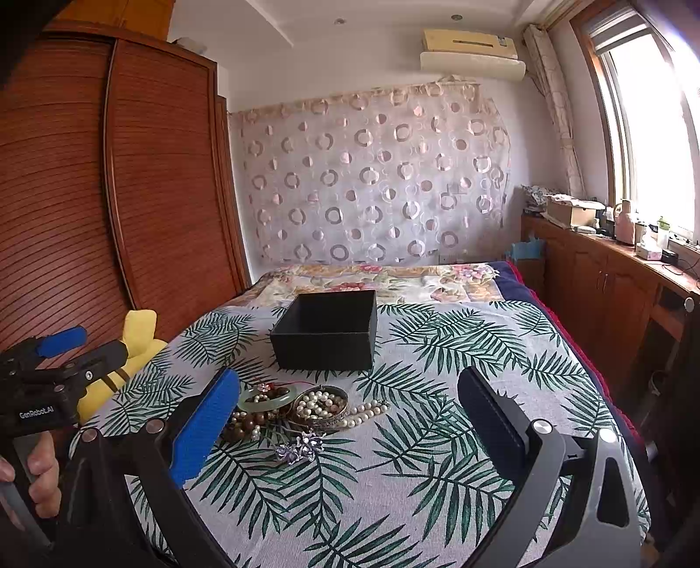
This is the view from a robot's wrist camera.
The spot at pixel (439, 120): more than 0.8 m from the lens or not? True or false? True.
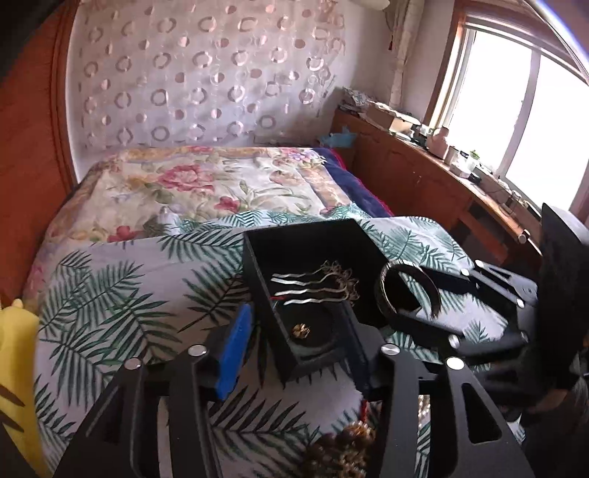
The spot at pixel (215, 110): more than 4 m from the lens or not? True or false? False.
